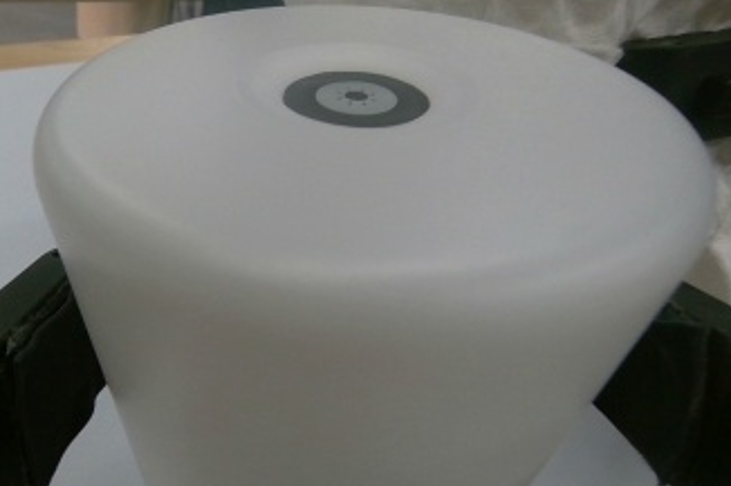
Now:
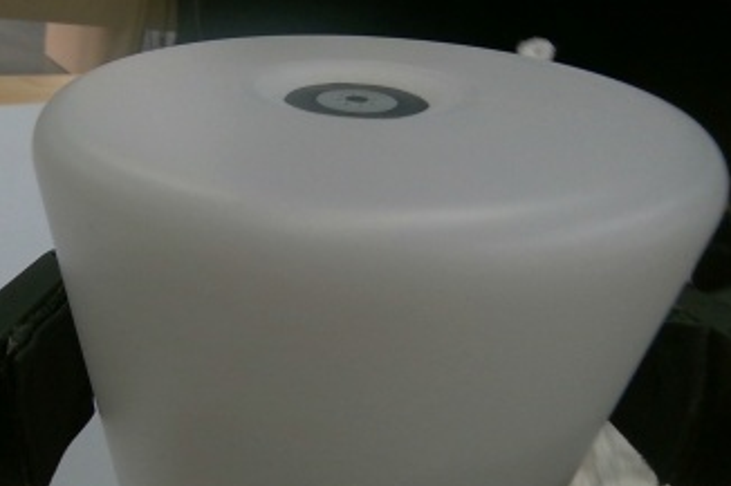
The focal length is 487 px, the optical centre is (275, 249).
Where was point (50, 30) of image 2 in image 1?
[81, 10]
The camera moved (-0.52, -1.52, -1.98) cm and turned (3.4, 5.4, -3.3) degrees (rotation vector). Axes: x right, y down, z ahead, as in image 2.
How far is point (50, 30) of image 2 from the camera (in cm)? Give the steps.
In image 1: (81, 10)
Lens distortion: small
Without the rotation = (81, 10) rotated by (-3.4, -5.4, 3.3) degrees = (46, 24)
Disparity in y = 24 - 30 = -6 px, too small to triangulate
Estimated depth ≈ 201.6 cm
